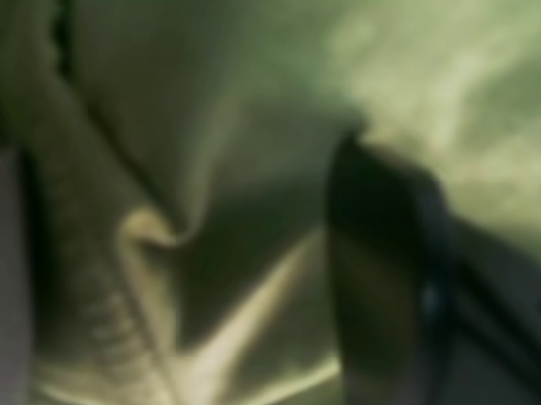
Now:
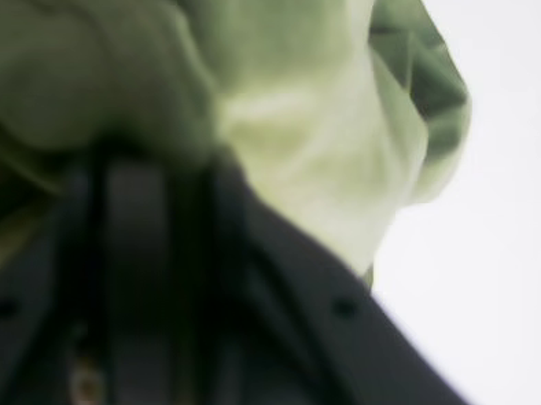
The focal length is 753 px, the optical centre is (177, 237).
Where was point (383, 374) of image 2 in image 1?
on the gripper
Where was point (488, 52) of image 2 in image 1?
out of view
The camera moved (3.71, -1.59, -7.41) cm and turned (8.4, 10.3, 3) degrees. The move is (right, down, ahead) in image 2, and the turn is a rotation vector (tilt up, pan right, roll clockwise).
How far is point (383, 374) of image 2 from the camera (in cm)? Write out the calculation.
In image 1: it moves with the camera, so can't triangulate
Depth ≈ 7.4 cm
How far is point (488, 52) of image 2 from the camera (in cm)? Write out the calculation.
In image 1: out of view, so can't triangulate
Depth ≈ 32.7 cm
